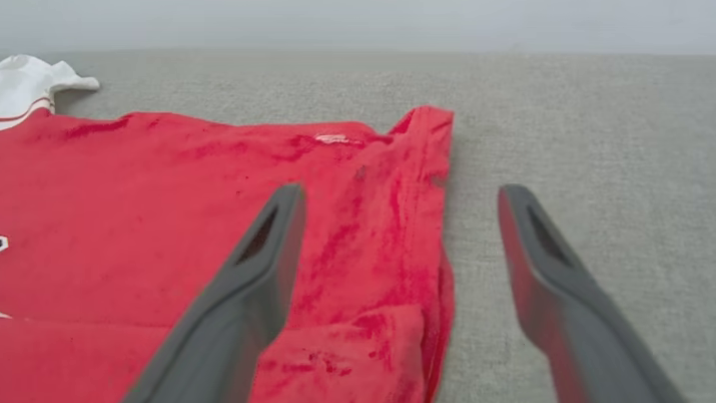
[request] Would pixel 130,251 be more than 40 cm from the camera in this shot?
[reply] Nope
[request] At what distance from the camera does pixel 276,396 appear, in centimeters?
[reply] It's about 17.9 cm away.
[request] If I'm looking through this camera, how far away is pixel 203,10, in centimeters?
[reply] It's about 57.9 cm away.
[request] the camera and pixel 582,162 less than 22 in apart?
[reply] Yep
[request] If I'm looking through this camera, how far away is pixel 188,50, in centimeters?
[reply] I'd say 43.2 cm.
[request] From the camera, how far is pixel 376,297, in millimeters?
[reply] That's 203 mm.
